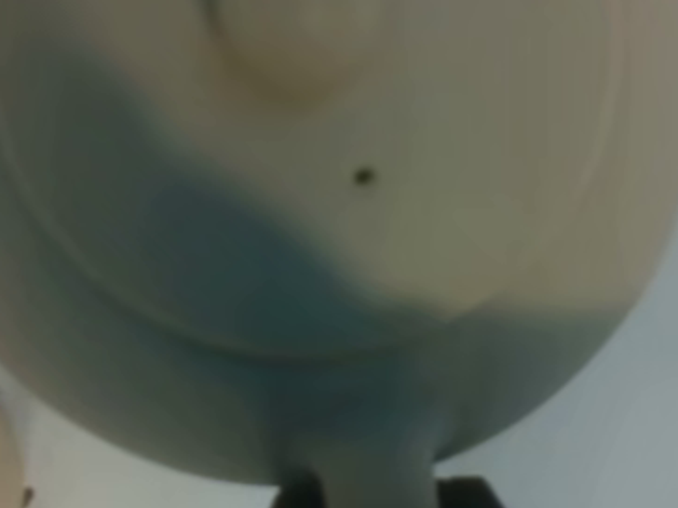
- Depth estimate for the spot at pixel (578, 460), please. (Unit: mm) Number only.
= 466
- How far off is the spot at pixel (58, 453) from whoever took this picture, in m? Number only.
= 0.318
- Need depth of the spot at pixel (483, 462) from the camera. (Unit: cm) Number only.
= 48.9
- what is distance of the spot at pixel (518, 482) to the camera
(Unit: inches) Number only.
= 19.1
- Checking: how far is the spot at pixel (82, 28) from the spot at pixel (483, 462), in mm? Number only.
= 358
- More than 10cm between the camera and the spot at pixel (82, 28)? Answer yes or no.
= Yes
